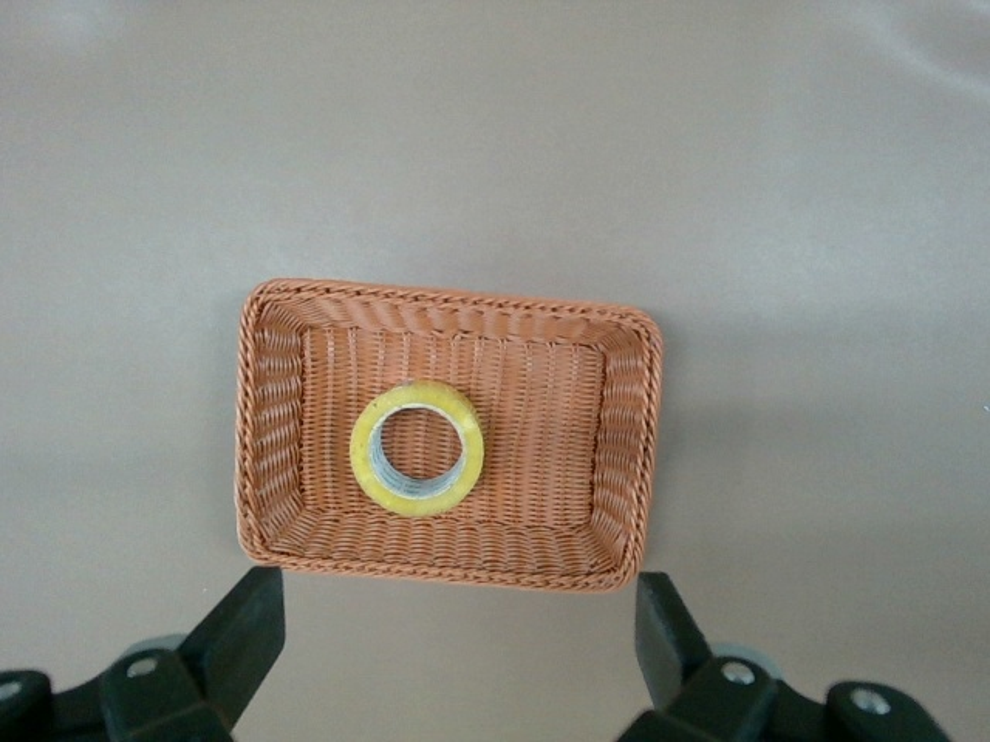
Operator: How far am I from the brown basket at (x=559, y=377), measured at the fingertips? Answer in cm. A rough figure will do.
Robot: ~39 cm
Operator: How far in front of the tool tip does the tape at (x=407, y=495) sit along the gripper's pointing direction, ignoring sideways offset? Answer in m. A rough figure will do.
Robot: ~0.34 m
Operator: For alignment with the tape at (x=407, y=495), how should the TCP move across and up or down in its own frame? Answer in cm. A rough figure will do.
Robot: 7 cm left, 7 cm down
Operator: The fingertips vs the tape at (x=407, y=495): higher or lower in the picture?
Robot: lower
